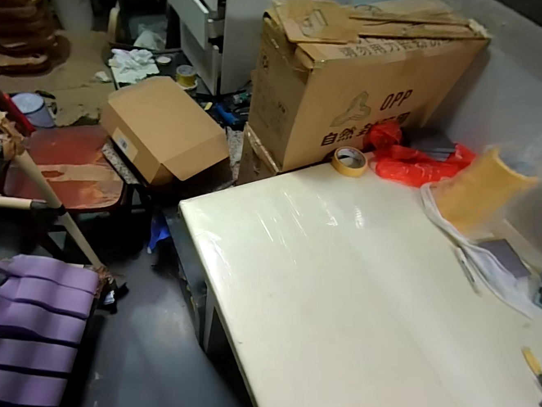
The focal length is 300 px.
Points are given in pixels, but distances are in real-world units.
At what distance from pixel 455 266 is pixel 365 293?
230 millimetres

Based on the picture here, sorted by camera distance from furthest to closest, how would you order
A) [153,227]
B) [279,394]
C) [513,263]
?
[153,227]
[513,263]
[279,394]

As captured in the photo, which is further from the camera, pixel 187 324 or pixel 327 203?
pixel 187 324

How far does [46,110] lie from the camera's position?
1.422m

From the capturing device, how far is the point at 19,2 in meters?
1.580

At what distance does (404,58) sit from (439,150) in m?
0.306

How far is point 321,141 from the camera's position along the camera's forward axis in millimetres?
782

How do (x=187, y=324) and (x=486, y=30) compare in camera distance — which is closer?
(x=486, y=30)

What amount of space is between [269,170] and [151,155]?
1.241 ft

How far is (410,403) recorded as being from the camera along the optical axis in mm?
518

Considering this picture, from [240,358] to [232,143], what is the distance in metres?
0.878

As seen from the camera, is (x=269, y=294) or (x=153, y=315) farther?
(x=153, y=315)

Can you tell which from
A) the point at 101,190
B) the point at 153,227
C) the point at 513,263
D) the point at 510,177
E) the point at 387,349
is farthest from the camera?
the point at 153,227

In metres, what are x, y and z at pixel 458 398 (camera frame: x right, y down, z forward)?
(0.324, 0.341, 0.531)

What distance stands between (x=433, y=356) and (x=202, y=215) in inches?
20.68

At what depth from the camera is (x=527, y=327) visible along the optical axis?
64.6 cm

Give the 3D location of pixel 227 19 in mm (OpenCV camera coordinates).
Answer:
(-165, -666, 1129)

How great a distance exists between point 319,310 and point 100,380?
0.939m

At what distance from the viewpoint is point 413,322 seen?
1.989 ft

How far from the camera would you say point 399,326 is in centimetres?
59.8

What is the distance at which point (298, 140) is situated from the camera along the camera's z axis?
738 mm

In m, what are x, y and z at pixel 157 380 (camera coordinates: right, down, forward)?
(-0.435, 0.675, 1.057)

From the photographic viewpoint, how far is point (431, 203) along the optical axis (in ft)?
2.580
